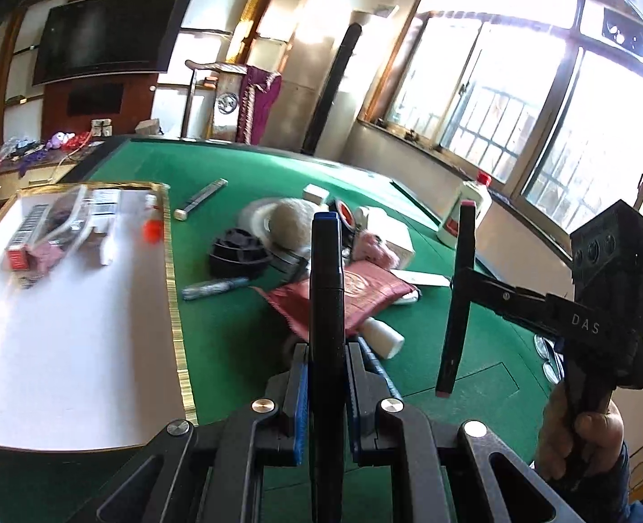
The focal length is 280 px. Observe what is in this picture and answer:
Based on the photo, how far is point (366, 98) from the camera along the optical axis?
188.7 cm

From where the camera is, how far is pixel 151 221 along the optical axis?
273 millimetres

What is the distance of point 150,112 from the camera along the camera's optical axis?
1573 millimetres

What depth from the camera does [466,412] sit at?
0.749ft

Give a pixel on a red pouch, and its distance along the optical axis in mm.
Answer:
[358, 293], 253 mm

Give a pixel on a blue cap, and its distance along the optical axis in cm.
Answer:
(326, 216), 12.2 cm

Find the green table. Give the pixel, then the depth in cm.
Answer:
(241, 338), 22.7 cm

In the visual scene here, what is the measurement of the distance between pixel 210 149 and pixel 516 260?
1.32 metres

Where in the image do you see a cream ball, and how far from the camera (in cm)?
[293,221], 31.1 cm

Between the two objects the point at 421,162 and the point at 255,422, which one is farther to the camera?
the point at 421,162

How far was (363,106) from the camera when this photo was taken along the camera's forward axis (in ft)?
6.37

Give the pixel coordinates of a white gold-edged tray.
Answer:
(65, 329)

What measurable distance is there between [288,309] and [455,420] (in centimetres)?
19.8

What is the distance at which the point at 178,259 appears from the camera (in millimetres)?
278

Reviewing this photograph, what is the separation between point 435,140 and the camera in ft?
5.11

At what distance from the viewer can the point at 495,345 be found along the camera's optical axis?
340 millimetres

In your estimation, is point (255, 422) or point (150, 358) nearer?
point (255, 422)

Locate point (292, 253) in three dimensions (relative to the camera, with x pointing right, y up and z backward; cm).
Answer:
(-3.6, 1.0, -34.1)

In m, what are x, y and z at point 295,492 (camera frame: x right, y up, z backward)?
(-0.018, -0.150, -0.134)

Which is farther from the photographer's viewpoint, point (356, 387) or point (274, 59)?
point (274, 59)

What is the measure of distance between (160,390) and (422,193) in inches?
65.37

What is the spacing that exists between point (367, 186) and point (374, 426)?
72.6cm
